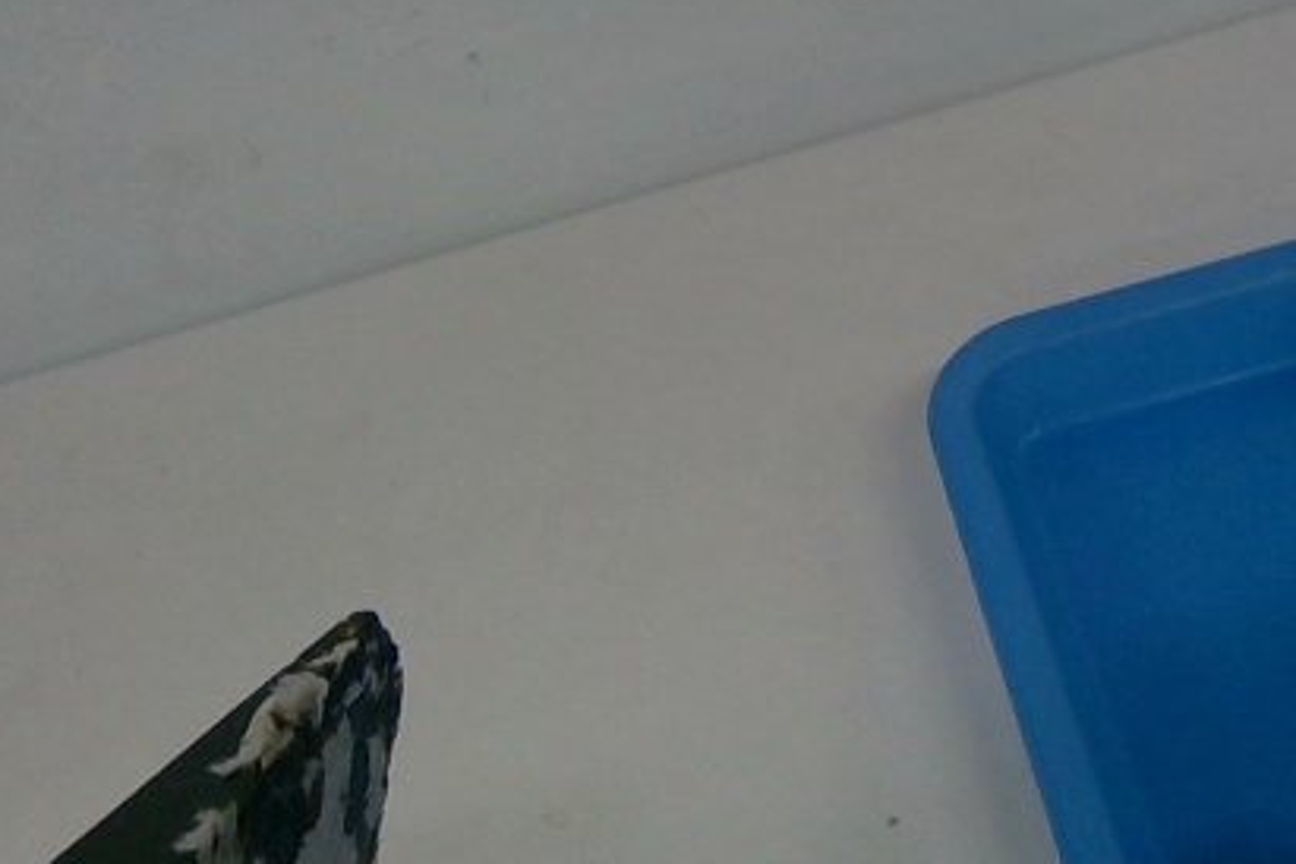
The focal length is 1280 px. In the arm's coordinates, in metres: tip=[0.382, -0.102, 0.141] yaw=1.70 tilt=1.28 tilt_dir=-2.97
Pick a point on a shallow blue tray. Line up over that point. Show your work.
Shallow blue tray: pixel (1221, 515)
Where the gripper would land: below the picture
Offset right in the picture ≈ 0.068 m
Offset up in the picture ≈ 0.162 m
Picture right, in the arm's axes = (cos(yaw), sin(yaw)) = (cos(1.70), sin(1.70)) = (-0.129, 0.992)
Picture up, in the arm's axes = (-sin(yaw), cos(yaw)) = (-0.992, -0.129)
Move = offset right * picture right + offset up * picture up = 0.068 * (-0.129, 0.992) + 0.162 * (-0.992, -0.129) = (-0.169, 0.047) m
Goal = tip + move = (0.382, -0.102) + (-0.169, 0.047) = (0.213, -0.055) m
Distance to move = sqrt((-0.169)^2 + 0.047^2) = 0.175 m
Lined up to begin with (within 0.02 m)? 0.175 >= 0.02, so no
